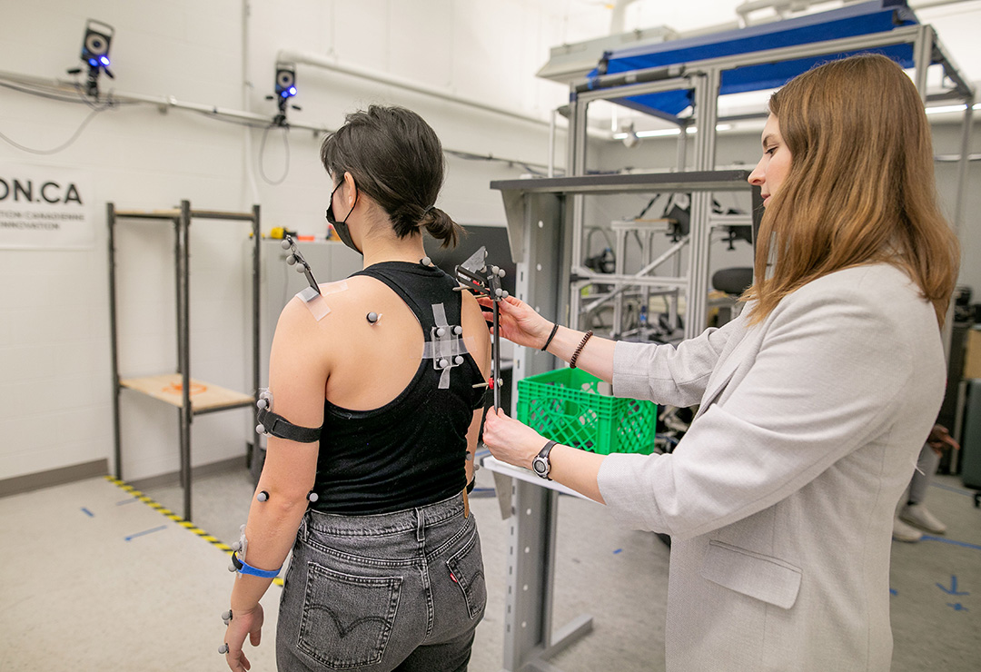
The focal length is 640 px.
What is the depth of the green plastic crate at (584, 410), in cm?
149.7
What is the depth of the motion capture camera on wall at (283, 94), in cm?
383.8
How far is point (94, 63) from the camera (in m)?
3.090
